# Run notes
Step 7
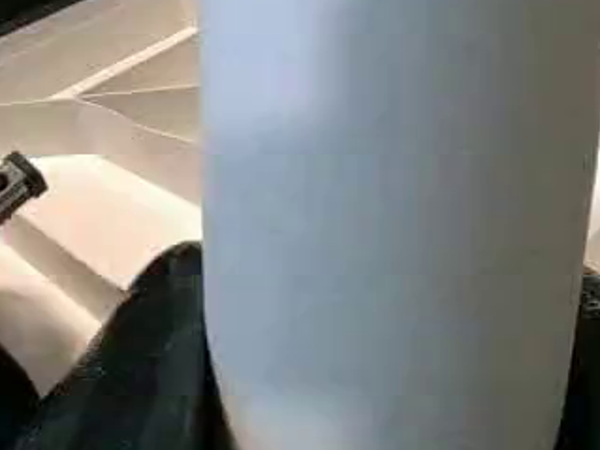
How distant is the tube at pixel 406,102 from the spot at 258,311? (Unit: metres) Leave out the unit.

0.021

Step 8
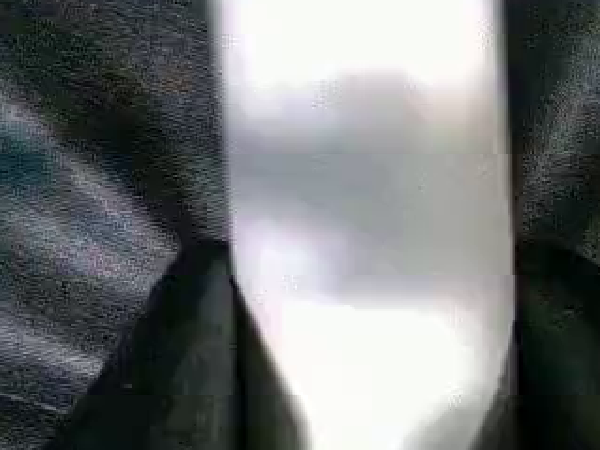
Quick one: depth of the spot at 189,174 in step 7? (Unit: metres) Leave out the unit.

0.337

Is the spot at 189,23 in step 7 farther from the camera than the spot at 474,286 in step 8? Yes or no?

yes

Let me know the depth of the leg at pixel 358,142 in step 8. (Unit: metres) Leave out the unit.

0.086

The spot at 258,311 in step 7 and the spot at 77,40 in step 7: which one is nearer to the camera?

spot at 258,311 in step 7

